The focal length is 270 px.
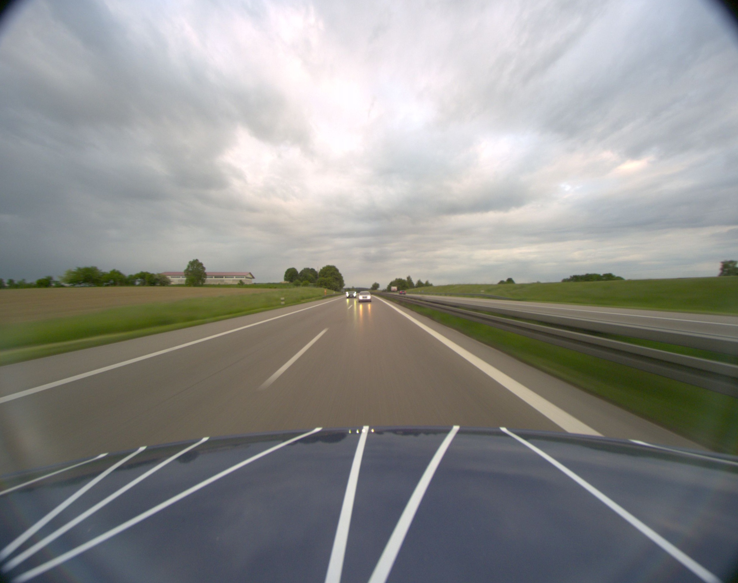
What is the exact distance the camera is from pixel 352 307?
982 inches

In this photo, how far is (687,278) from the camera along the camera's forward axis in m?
25.4

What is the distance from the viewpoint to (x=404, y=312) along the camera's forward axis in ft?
58.2

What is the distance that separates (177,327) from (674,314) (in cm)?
2706

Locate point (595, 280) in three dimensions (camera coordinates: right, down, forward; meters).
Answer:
(29.60, -1.49, 35.28)

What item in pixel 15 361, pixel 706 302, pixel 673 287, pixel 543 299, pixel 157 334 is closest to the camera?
pixel 15 361

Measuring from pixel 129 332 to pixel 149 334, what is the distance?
2.19 m

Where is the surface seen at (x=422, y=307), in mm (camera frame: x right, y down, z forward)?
(3604, 1090, 18267)

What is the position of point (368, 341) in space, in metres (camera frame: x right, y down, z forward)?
(-0.03, 1.61, 8.68)

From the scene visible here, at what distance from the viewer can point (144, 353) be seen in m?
7.70

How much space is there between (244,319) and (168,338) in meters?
6.05

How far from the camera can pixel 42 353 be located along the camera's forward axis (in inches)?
294

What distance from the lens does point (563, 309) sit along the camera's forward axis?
20498mm

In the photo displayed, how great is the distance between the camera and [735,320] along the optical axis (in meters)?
13.0

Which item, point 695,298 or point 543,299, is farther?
point 543,299

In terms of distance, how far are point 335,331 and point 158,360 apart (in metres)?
5.72

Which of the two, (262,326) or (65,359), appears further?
(262,326)

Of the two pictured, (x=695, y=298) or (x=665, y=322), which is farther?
(x=695, y=298)

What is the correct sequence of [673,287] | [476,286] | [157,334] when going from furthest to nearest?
[476,286], [673,287], [157,334]

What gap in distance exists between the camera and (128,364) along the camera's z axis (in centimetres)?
653

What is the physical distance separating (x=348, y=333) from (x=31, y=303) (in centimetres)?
6644

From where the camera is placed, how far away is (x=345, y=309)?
22653 millimetres

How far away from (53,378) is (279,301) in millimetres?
30495
